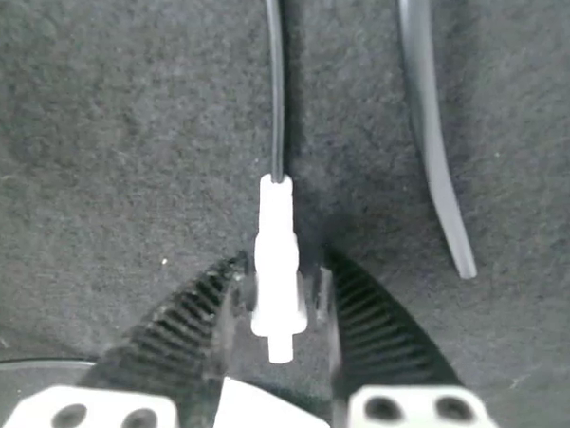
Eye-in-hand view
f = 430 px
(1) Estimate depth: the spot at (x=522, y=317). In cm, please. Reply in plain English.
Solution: Looks like 13.1cm.
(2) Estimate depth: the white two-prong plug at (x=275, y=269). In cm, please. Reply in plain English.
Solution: Looks like 11.2cm.
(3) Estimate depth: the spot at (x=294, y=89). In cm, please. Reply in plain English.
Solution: Looks like 9.5cm.
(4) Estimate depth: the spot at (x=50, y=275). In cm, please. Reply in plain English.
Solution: Looks like 14.2cm.
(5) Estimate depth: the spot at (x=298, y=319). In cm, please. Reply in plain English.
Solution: Looks like 11.8cm.
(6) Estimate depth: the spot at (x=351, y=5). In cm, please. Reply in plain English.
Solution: Looks like 8.3cm.
